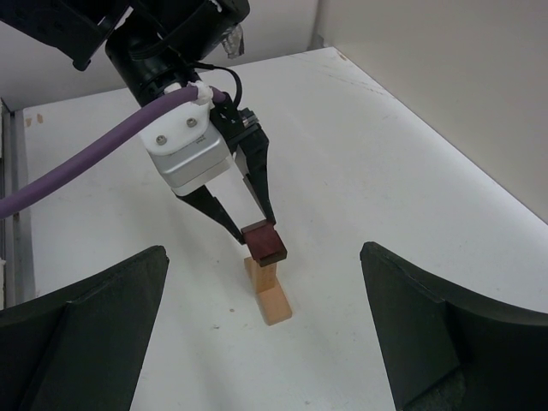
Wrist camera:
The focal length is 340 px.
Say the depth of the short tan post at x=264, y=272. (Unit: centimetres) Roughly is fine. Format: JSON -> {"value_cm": 37}
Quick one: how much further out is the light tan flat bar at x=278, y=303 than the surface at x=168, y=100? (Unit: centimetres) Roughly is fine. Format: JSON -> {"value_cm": 24}
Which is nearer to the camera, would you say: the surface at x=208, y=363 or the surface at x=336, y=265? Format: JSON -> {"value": "surface at x=208, y=363"}
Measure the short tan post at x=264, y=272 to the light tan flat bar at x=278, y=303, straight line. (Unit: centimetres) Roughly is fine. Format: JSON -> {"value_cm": 5}
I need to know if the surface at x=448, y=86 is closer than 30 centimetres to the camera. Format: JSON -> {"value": false}
